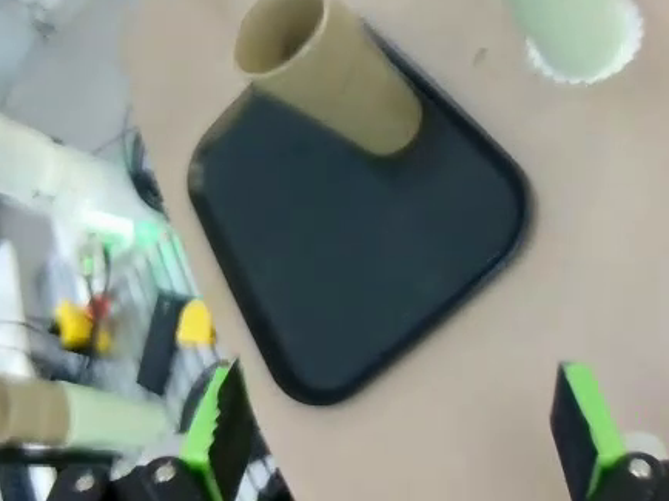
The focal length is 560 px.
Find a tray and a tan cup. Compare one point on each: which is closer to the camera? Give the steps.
Tray: pixel (341, 256), depth: about 46.6 cm
Tan cup: pixel (341, 76), depth: about 36.7 cm
Depths: 36.7 < 46.6
Closer to the camera: tan cup
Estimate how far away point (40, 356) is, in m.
0.832
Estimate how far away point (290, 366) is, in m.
0.457
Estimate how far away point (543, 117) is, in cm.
42.1
